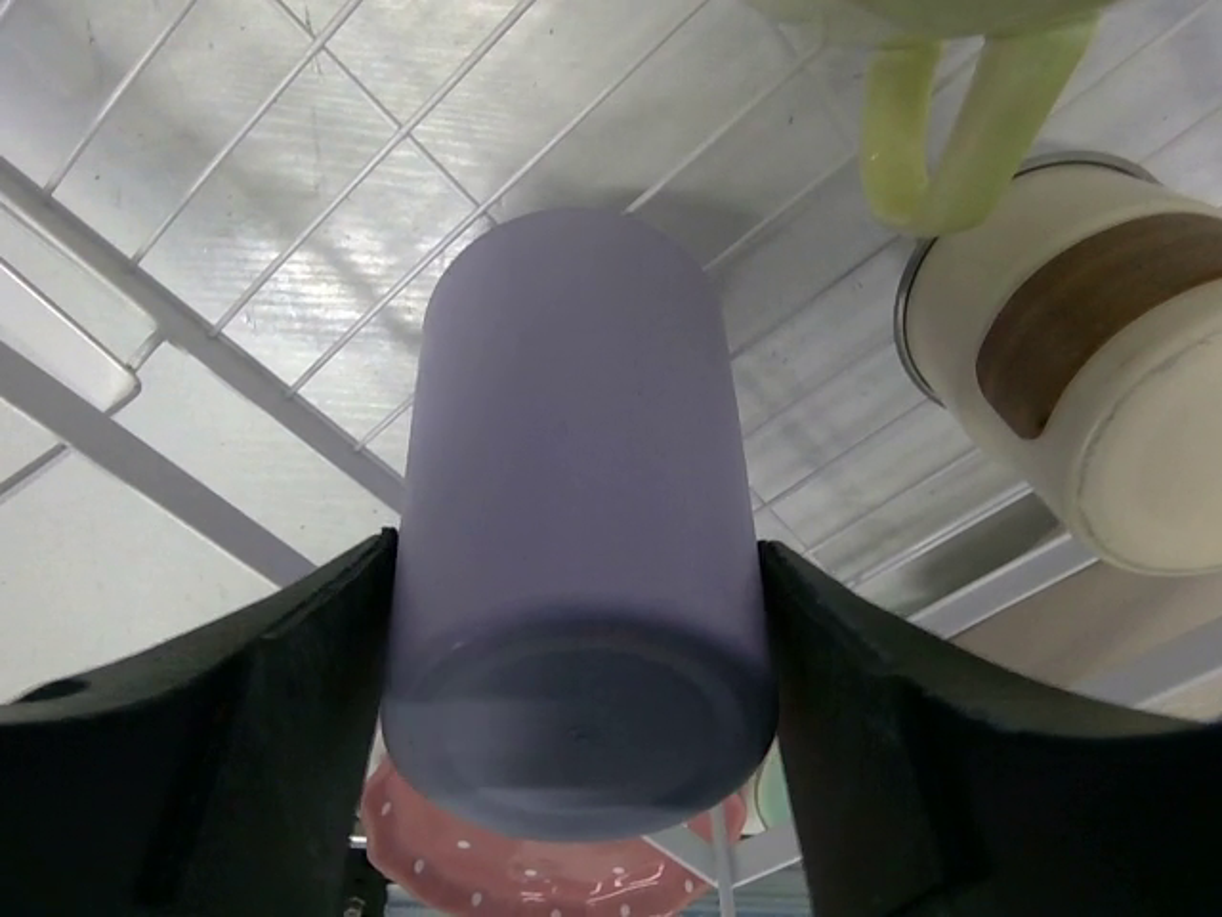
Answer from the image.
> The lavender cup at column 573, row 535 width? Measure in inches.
Looks like 2.3 inches.
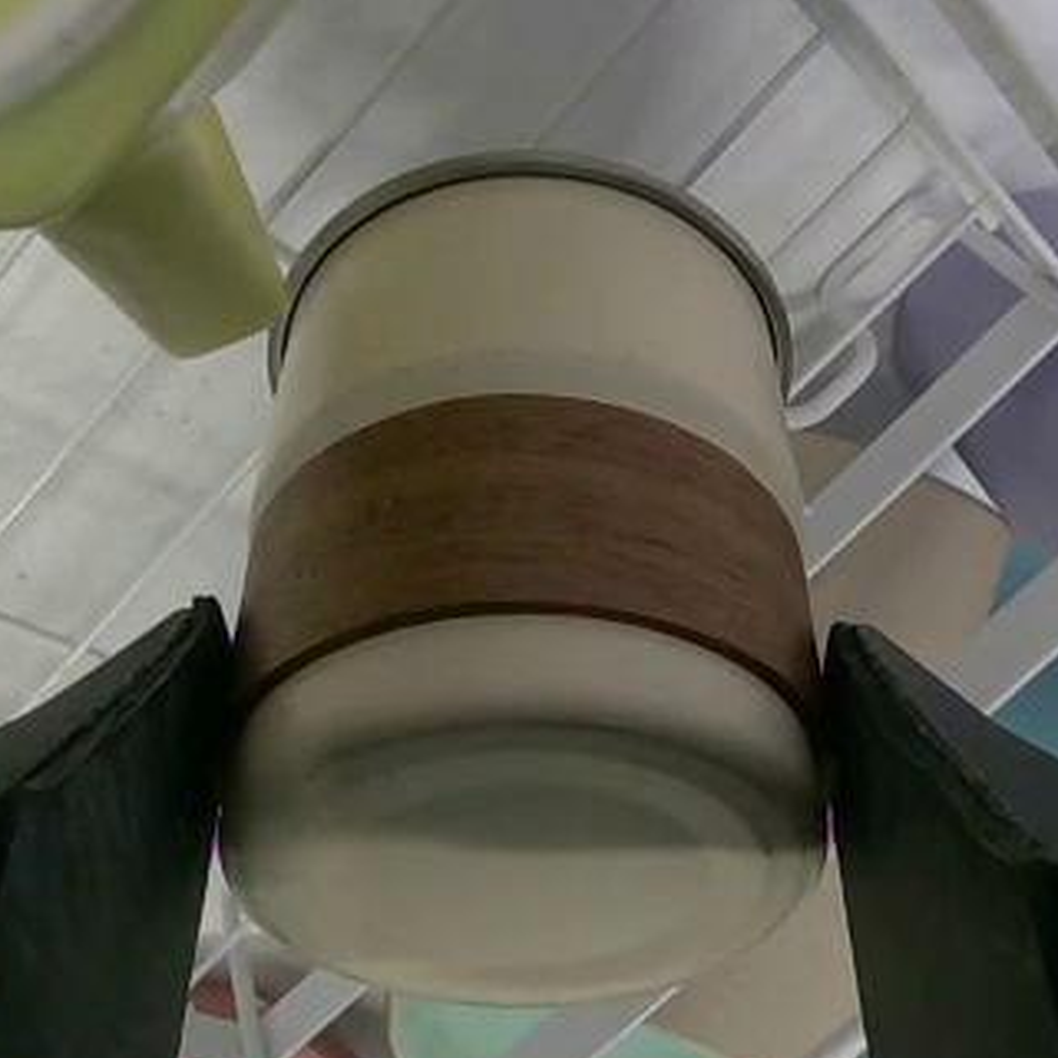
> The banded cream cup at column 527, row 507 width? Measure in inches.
Looks like 2.3 inches.
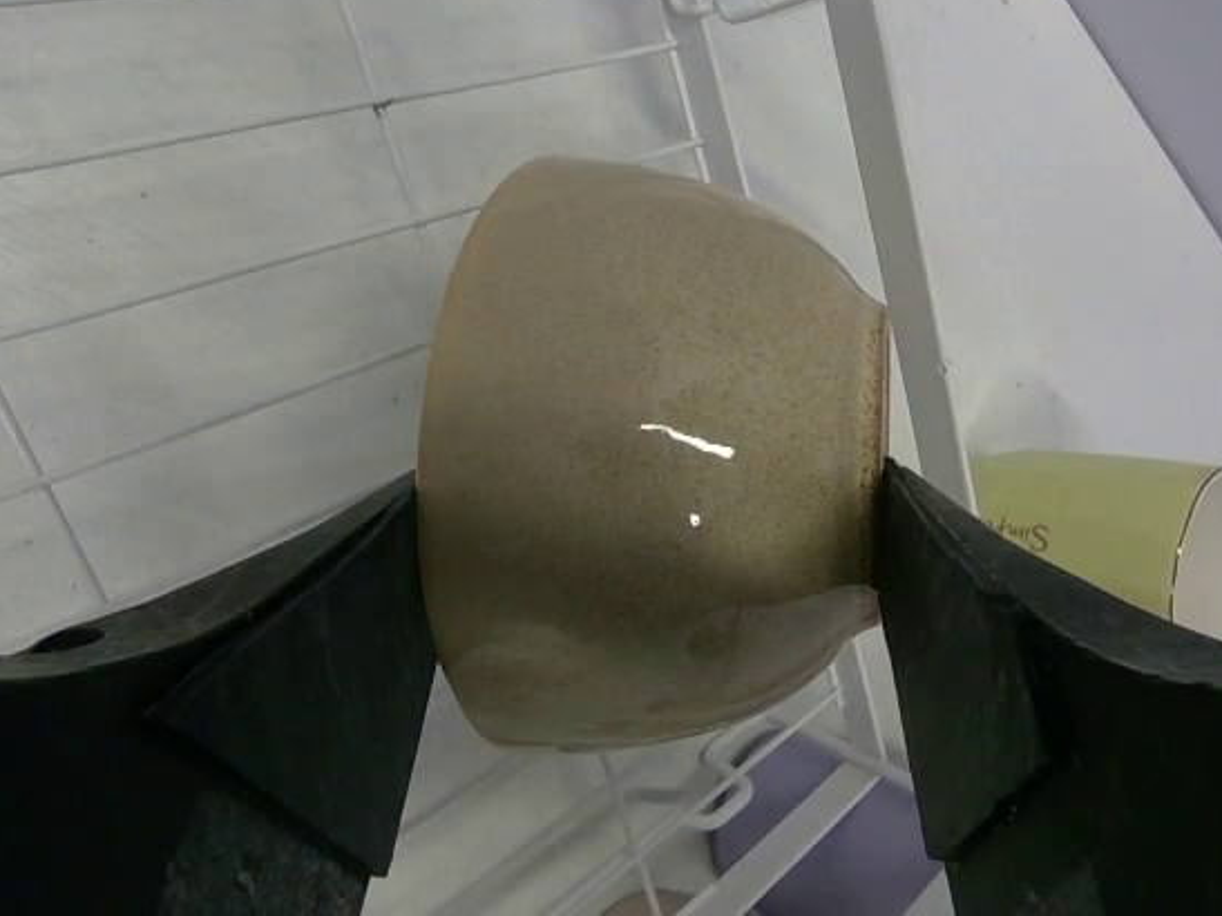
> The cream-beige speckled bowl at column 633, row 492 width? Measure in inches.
Looks like 2.7 inches.
